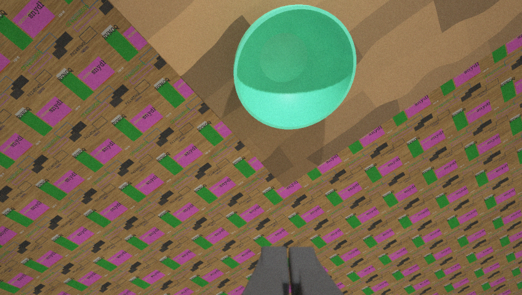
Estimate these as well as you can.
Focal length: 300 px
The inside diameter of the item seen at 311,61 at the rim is 166 mm.
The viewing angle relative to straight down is 32°.
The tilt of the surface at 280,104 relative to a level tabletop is 57°.
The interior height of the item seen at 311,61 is 84 mm.
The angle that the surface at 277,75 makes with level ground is 0°.
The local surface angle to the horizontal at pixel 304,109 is 70°.
